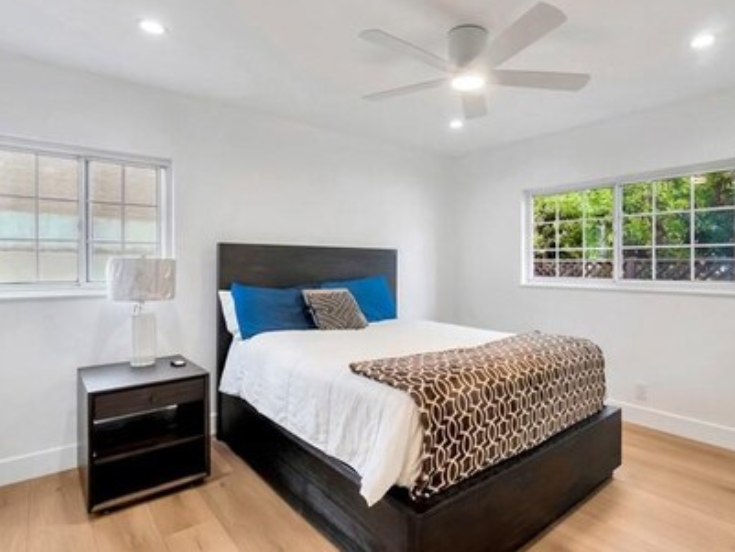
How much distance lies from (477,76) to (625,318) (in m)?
2.30

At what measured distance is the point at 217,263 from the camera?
3.42m

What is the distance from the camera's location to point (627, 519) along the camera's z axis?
2.07 metres

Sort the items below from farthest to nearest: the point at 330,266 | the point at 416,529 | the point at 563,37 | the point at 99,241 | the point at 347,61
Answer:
1. the point at 330,266
2. the point at 99,241
3. the point at 347,61
4. the point at 563,37
5. the point at 416,529

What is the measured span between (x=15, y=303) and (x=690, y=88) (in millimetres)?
4293

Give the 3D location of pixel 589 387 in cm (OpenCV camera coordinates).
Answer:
(124, 62, 238)

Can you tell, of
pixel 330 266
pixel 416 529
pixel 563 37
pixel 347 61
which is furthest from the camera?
pixel 330 266

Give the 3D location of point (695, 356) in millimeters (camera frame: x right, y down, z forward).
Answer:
(2295, 561, 2905)

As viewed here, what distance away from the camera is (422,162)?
4.63 metres

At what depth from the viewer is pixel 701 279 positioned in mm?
2978

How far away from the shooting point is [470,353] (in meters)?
2.28

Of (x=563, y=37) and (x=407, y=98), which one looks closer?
(x=563, y=37)

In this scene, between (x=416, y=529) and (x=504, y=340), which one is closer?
(x=416, y=529)

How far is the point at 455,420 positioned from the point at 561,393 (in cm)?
78

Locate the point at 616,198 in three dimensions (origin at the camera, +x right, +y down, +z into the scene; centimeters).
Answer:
(205, -63, 348)

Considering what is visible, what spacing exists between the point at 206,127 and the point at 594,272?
10.6ft

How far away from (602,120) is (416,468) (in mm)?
3129

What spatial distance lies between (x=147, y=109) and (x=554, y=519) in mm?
3391

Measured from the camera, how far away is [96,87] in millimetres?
2991

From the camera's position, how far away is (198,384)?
104 inches

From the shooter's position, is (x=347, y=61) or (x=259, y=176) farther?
(x=259, y=176)

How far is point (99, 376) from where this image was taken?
8.77 feet

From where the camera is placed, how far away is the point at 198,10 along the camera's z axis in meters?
2.17
